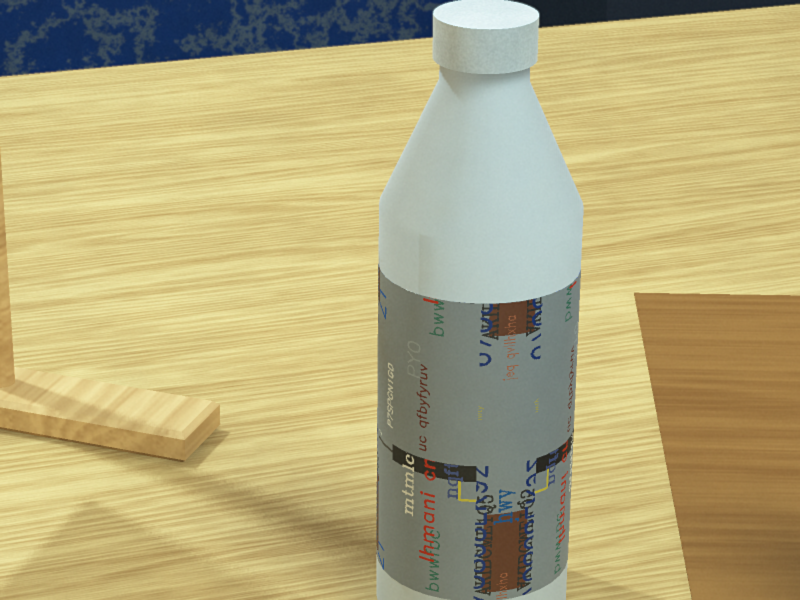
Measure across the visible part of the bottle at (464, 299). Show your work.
True size ≈ 5.9 cm
Edges: (378, 299), (579, 301)
Size in pixels = √((579 - 378)² + (301 - 299)²) = 201 px
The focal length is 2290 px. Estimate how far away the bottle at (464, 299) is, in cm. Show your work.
Depth = focal length × true size / size in pixels = 2290 × 5.9 / 201 = 67.2 cm
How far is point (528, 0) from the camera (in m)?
3.002
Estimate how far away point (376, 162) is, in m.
1.083
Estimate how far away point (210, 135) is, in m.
1.115
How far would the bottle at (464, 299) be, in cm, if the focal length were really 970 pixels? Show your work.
Depth = focal length × true size / size in pixels = 970 × 5.9 / 201 = 28.5 cm
